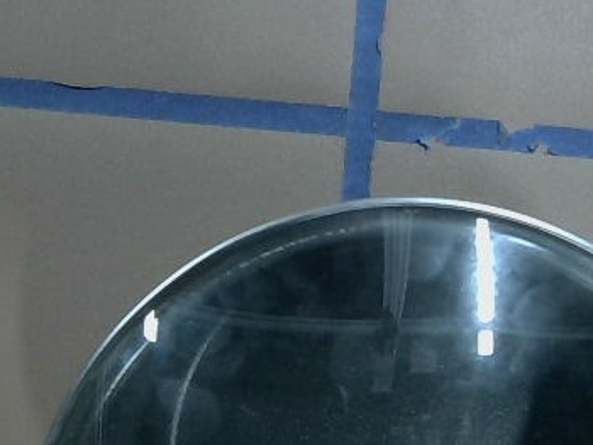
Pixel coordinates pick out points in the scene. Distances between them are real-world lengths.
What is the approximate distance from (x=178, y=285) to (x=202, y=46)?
9.1 centimetres

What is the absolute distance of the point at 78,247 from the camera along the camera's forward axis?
0.28m

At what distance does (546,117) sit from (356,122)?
0.214 ft

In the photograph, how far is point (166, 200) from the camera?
27.4cm

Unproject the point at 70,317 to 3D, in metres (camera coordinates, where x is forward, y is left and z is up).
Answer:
(0.276, 0.077, -0.033)

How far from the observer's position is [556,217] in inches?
10.46

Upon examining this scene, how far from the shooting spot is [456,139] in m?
0.27

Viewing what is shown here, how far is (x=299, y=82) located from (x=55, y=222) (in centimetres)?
9.6

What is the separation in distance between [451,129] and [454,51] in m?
0.03

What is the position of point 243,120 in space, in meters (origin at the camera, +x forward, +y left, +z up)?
(0.273, 0.018, 0.035)

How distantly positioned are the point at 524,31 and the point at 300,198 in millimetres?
95

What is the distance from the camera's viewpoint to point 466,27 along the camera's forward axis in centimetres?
26.8

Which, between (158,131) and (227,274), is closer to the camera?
(227,274)

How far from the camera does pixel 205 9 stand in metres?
0.27

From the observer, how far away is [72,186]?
10.89 inches

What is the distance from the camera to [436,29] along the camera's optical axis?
0.882 ft

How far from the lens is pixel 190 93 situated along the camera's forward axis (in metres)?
0.27

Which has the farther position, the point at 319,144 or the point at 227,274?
the point at 319,144

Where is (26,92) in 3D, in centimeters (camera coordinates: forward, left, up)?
(27.8, 9.1, 4.4)

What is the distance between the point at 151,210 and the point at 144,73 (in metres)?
0.05
